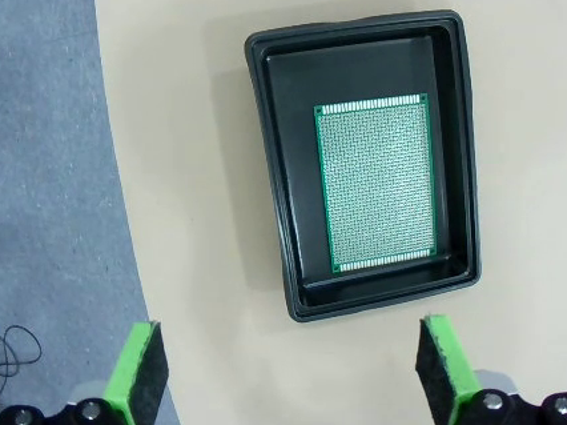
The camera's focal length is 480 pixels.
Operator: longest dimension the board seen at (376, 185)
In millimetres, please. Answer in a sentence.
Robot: The overall length of the board seen at (376, 185) works out to 117 millimetres.
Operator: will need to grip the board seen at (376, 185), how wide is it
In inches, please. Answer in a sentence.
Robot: Measured across, the board seen at (376, 185) comes to 3.0 inches.
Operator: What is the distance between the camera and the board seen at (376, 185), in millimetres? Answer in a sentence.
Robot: Seen from the camera, the board seen at (376, 185) lies at a depth of 327 millimetres.
